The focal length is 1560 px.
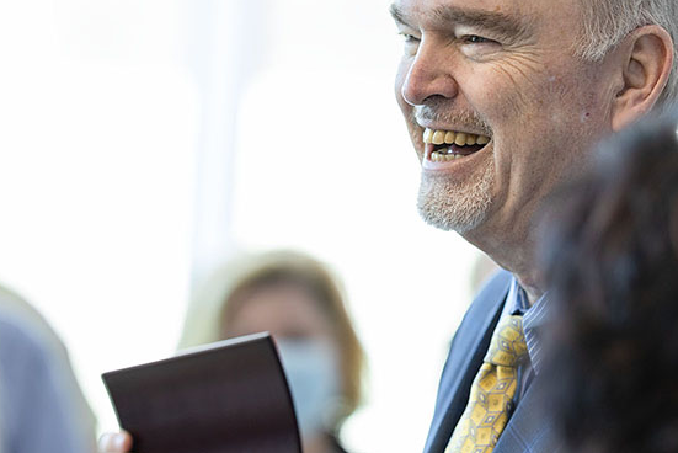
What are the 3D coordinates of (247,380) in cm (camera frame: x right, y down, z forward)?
(-11, 19, 196)

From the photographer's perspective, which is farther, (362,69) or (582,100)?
(362,69)

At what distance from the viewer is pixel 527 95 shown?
2033 millimetres

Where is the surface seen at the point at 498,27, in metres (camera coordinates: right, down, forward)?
(0.21, -0.26, 2.06)

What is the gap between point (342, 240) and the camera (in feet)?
19.4

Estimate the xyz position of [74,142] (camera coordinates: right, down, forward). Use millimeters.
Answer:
(-934, -299, 5496)

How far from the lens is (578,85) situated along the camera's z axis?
2.05 m

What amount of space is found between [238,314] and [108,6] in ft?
6.95

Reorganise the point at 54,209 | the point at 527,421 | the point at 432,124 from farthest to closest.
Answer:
the point at 54,209 > the point at 432,124 > the point at 527,421

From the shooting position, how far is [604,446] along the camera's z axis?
1151 mm

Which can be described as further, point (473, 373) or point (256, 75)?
point (256, 75)

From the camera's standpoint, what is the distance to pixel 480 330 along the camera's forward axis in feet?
6.75

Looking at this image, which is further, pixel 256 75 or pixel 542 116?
pixel 256 75

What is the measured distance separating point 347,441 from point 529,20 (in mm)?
4059

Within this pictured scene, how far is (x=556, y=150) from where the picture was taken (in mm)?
2042

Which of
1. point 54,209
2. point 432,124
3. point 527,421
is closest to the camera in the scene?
point 527,421

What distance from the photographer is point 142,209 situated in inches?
222

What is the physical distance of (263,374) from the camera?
6.43 ft

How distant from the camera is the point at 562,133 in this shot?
2046 mm

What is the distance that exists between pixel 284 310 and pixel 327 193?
2.08m

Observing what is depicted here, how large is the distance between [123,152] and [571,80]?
146 inches

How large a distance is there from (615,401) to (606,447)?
36 millimetres

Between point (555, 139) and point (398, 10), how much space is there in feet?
0.97
